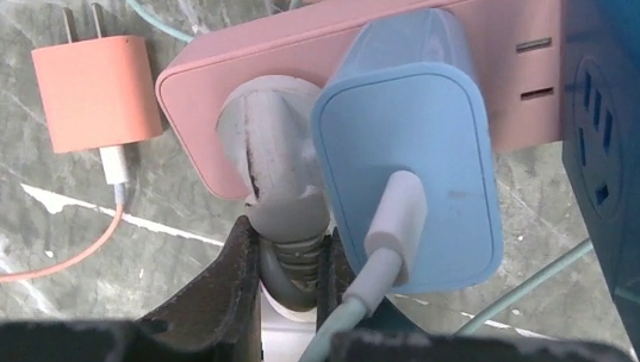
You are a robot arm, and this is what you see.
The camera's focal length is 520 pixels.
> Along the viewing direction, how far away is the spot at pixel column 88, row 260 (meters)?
0.244
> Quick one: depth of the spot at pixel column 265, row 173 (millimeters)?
115
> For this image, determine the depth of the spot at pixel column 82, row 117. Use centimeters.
20.3
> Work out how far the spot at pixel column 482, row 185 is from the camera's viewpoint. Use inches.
3.5
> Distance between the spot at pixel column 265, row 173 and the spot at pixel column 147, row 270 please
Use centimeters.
15.3
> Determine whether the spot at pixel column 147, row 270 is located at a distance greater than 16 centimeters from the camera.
Yes.
